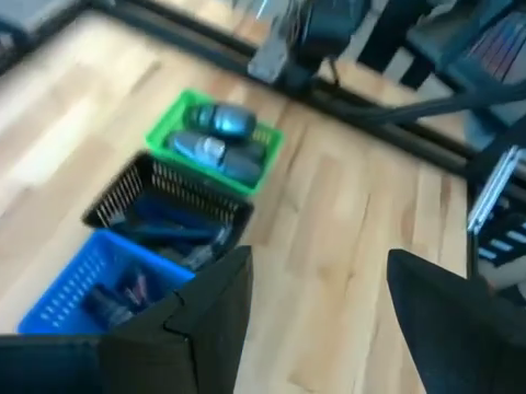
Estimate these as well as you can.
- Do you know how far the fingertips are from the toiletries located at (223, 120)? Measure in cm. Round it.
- 36cm
